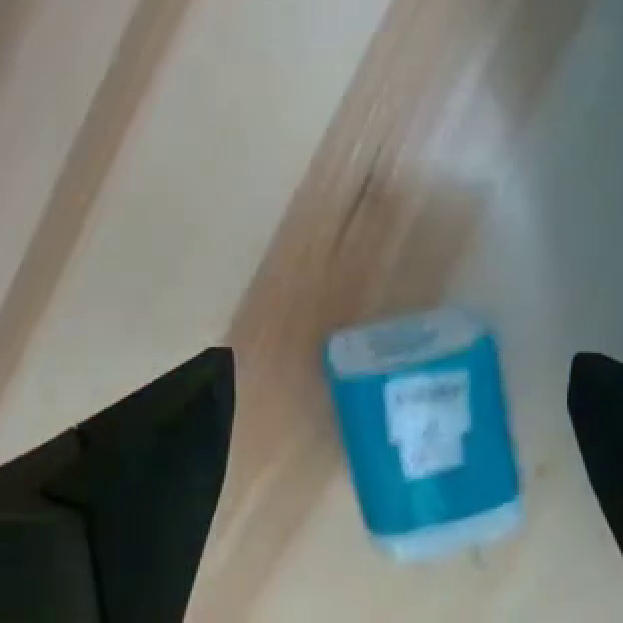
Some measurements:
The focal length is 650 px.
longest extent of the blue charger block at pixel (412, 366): 0.046 m
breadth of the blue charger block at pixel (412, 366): 0.030 m
